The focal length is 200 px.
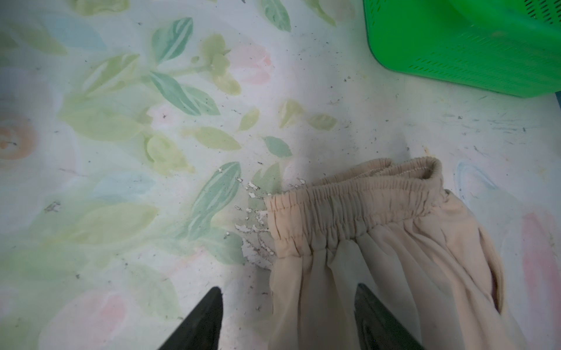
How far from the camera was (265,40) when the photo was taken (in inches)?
7.39

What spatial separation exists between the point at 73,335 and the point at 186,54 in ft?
0.635

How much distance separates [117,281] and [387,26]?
30.4cm

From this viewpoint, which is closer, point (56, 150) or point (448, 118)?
point (56, 150)

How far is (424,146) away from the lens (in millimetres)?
228

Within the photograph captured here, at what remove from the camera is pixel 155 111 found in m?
0.149

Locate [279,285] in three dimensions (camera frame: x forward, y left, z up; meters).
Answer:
(0.144, 0.004, -0.071)

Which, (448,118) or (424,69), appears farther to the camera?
(448,118)

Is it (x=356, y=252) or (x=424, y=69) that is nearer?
(x=356, y=252)

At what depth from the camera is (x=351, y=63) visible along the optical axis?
216 mm

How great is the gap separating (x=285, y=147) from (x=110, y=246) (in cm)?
14.1

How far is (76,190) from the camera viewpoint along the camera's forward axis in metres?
0.127

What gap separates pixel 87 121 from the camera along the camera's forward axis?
0.135 m

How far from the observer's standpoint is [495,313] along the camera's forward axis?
167 millimetres

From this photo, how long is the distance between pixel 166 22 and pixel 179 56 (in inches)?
1.13

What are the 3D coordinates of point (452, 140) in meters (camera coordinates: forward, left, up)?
(0.244, -0.207, 0.047)

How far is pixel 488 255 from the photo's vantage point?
0.191m

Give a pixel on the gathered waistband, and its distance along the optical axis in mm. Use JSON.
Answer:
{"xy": [355, 200], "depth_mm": 160}
